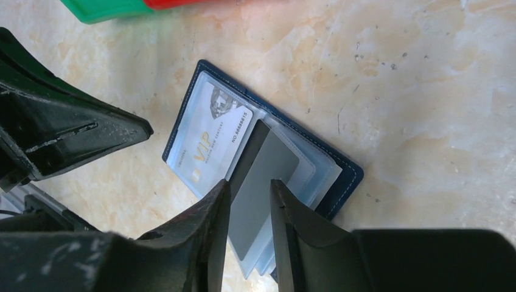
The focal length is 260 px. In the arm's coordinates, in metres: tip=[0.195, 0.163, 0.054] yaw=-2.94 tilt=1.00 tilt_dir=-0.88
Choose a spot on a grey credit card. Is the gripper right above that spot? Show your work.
Grey credit card: pixel (269, 161)
Spot straight below the gripper: (288, 175)
Gap right in the picture ~ -0.008 m
Gap up in the picture ~ 0.010 m
Picture right, in the arm's axes = (cos(yaw), sin(yaw)) = (cos(-2.94), sin(-2.94)) = (-0.980, -0.200)
Picture up, in the arm's axes = (-sin(yaw), cos(yaw)) = (0.200, -0.980)
Move = gap right * picture right + gap up * picture up = -0.008 * (-0.980, -0.200) + 0.010 * (0.200, -0.980) = (0.010, -0.008) m
Goal = tip + move = (0.195, 0.163) + (0.010, -0.008) = (0.205, 0.155) m
Distance to move = sqrt(0.010**2 + (-0.008)**2) = 0.013 m
Lined up (within 0.02 m)? 0.013 < 0.02, so yes
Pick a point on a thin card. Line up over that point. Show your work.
Thin card: pixel (221, 117)
Spot straight below the gripper: (288, 175)
Gap right in the picture ~ -0.052 m
Gap up in the picture ~ 0.041 m
Picture right, in the arm's axes = (cos(yaw), sin(yaw)) = (cos(-2.94), sin(-2.94)) = (-0.980, -0.200)
Picture up, in the arm's axes = (-sin(yaw), cos(yaw)) = (0.200, -0.980)
Move = gap right * picture right + gap up * picture up = -0.052 * (-0.980, -0.200) + 0.041 * (0.200, -0.980) = (0.059, -0.030) m
Goal = tip + move = (0.195, 0.163) + (0.059, -0.030) = (0.254, 0.133) m
Distance to move = sqrt(0.059**2 + (-0.030)**2) = 0.066 m
Already lined up (within 0.02 m)? 0.066 >= 0.02, so no
